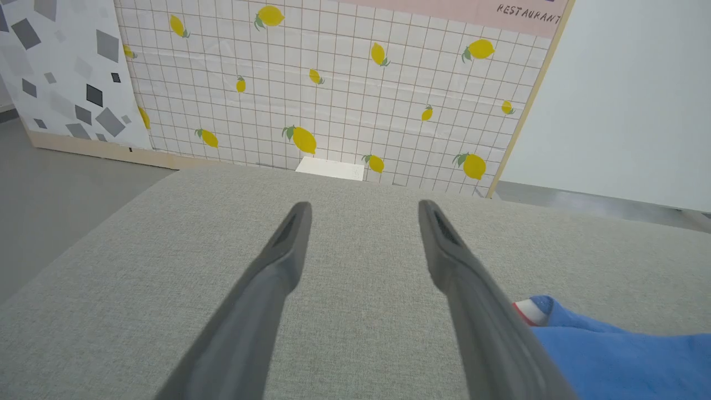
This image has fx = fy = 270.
Operator: i need the depth for the garment seen at (622, 361)
Use mm. Return JSON.
Robot: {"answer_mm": 182}
Operator: i need the depth for point (577, 150)
Use mm. Return JSON.
Robot: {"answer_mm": 1041}
Operator: i need the depth for point (467, 289)
Use mm. Return JSON.
Robot: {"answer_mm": 67}
Operator: i need the depth for point (138, 273)
Use mm. Return JSON.
Robot: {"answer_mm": 246}
Operator: i need the depth for point (455, 140)
Use mm. Return JSON.
Robot: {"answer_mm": 882}
